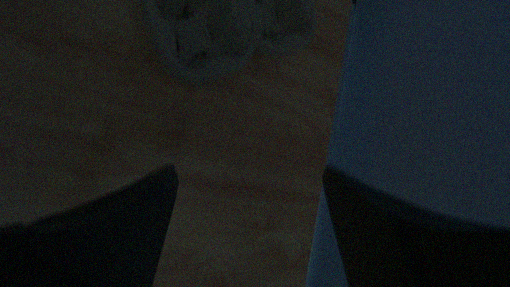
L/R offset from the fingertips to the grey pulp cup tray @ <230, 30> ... Left by 24 mm
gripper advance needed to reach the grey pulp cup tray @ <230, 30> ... 198 mm
